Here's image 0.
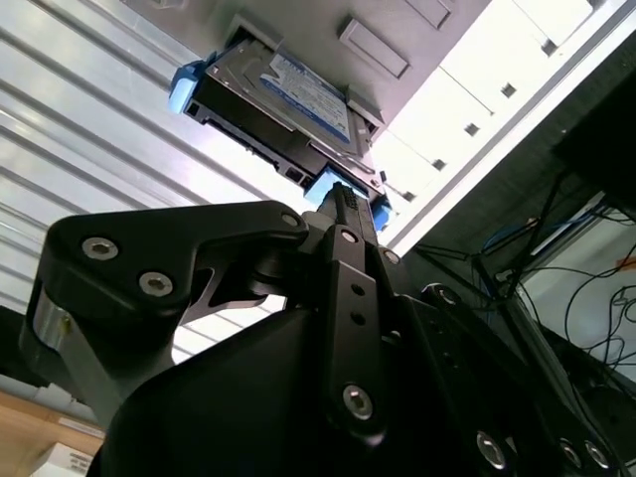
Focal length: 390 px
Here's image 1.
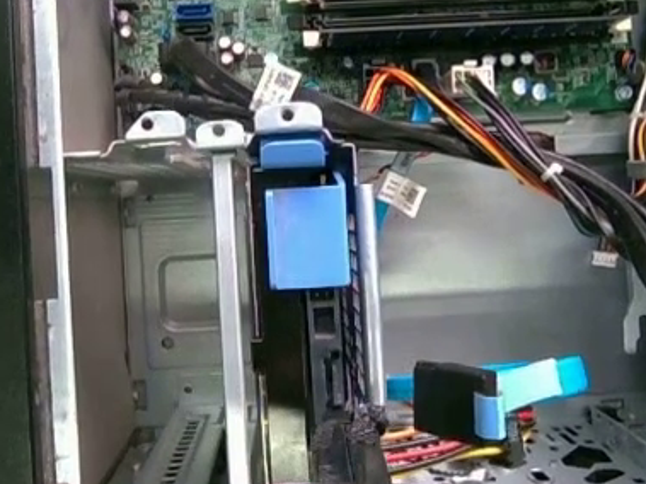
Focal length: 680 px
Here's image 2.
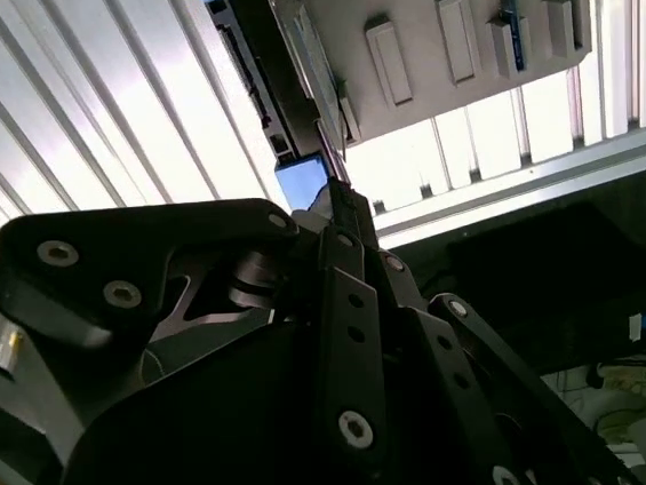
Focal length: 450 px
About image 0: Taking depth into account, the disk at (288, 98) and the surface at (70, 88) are 22.4 cm apart.
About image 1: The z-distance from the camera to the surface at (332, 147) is 18.3 cm.
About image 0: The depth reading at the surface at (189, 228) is 9.2 cm.
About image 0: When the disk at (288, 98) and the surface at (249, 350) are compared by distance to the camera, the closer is the surface at (249, 350).
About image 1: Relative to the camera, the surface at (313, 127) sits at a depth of 17.0 cm.
